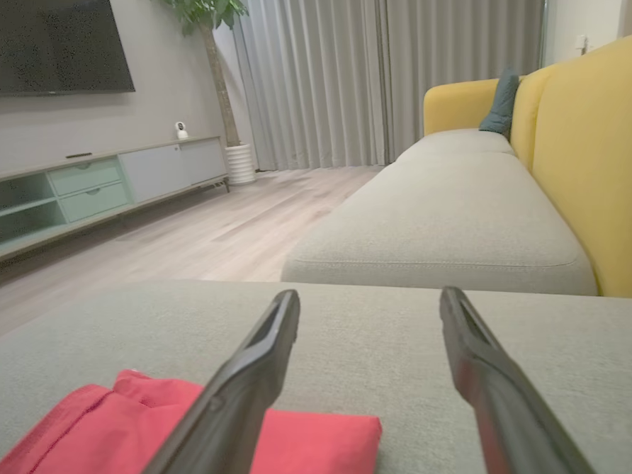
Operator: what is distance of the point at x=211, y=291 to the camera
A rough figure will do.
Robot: 512mm
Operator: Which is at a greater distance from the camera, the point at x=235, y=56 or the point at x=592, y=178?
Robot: the point at x=235, y=56
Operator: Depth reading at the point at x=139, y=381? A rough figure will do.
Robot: 269mm
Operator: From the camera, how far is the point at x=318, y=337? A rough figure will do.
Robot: 334mm
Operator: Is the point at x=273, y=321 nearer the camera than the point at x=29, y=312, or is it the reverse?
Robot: the point at x=273, y=321
